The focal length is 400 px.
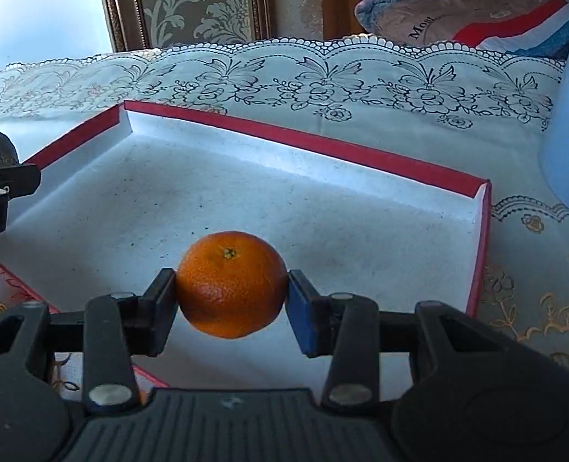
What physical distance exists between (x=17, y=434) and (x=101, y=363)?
24mm

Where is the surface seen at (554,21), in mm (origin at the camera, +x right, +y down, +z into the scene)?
(1056, -724, 1142)

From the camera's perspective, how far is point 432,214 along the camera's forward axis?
0.855ft

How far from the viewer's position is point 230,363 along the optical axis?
192 millimetres

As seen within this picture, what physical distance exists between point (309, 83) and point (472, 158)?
0.658ft

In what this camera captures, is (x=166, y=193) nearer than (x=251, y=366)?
No

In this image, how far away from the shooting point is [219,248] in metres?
0.134

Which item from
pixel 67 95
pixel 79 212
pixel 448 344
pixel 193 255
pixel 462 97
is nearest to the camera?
pixel 448 344

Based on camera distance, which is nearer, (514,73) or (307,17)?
(514,73)

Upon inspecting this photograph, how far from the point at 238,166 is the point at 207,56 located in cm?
27.0

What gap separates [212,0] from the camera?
825mm

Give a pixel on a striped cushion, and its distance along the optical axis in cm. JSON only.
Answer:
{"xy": [490, 12], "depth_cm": 100.5}

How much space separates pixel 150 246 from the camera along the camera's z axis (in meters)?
0.249

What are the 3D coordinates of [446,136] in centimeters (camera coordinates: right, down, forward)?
(14.4, -7.9, 33.5)

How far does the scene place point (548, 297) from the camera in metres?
0.206

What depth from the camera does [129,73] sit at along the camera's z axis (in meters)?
0.481

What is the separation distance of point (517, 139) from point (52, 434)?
394 mm

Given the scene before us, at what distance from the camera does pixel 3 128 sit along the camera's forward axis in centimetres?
38.8

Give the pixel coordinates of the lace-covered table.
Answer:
(353, 83)
